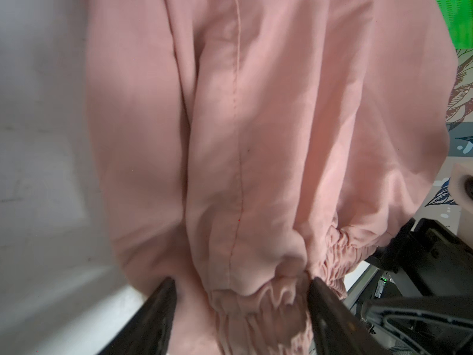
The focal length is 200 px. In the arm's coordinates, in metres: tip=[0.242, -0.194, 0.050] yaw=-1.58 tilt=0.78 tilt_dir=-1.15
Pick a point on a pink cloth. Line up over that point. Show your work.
Pink cloth: at (267, 111)
Spot straight below the gripper: (239, 288)
Error right in the image ~ 0.012 m
Error up in the image ~ 0.076 m
Image right, in the arm's axes = (cos(yaw), sin(yaw)) = (cos(-1.58), sin(-1.58)) = (-0.009, -1.000)
Image up, in the arm's axes = (-sin(yaw), cos(yaw)) = (1.000, -0.009)
Move = error right * image right + error up * image up = 0.012 * (-0.009, -1.000) + 0.076 * (1.000, -0.009) = (0.076, -0.013) m
New position = tip + move = (0.242, -0.194) + (0.076, -0.013) = (0.318, -0.207) m
Distance to move = sqrt(0.076**2 + (-0.013)**2) = 0.077 m
Lined up before moving (within 0.02 m)? 0.077 >= 0.02, so no
